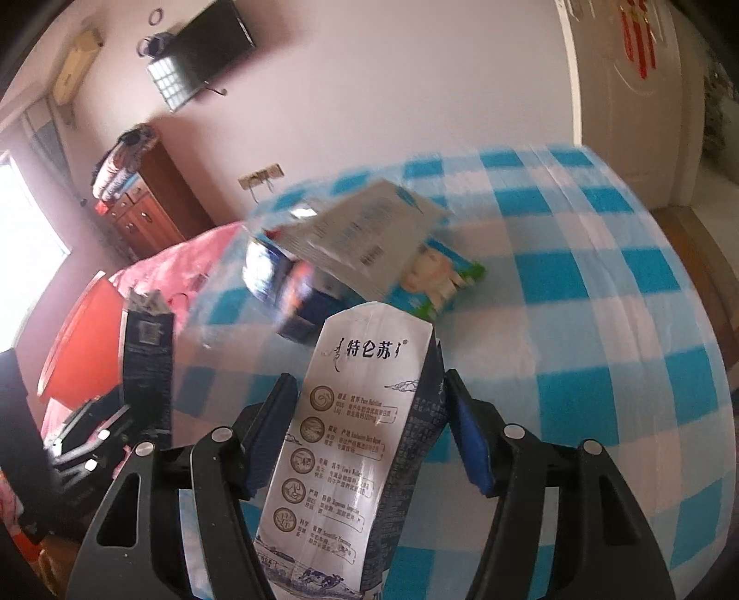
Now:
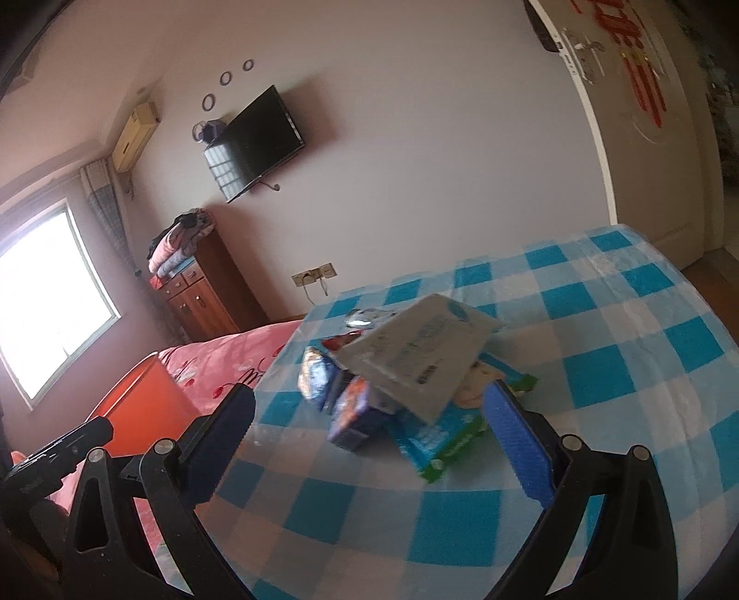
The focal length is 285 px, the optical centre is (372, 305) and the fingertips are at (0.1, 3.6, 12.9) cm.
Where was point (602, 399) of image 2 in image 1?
[554, 300]
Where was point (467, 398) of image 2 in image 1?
[414, 282]
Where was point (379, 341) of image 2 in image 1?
[323, 223]
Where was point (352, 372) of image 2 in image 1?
[296, 257]
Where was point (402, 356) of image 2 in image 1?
[346, 237]
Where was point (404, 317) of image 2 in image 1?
[350, 201]
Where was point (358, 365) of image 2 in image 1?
[302, 248]
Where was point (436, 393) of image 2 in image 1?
[381, 274]
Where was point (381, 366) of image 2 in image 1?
[324, 247]
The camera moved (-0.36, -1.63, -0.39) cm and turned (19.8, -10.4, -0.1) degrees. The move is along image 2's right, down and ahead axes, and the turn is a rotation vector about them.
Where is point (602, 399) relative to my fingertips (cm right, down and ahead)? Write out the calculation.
In image 1: (554, 300)
Lens distortion: too large to triangulate
Estimated depth ≈ 15.3 cm
Right of the camera ≈ 17.4 cm
Down from the camera ≈ 7.1 cm
Offset = (right, down, depth) − fingertips = (17.4, 7.1, 15.3) − (0.1, 3.6, 12.9) = (17.3, 3.5, 2.4) cm
Is that point where the fingertips would close? no
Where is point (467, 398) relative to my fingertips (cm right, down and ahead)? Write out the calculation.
In image 1: (414, 282)
Lens distortion: too large to triangulate
Estimated depth ≈ 19.3 cm
Right of the camera ≈ 7.0 cm
Down from the camera ≈ 6.8 cm
Offset = (right, down, depth) − fingertips = (7.0, 6.8, 19.3) − (0.1, 3.6, 12.9) = (6.9, 3.2, 6.4) cm
Is that point where the fingertips would close? no
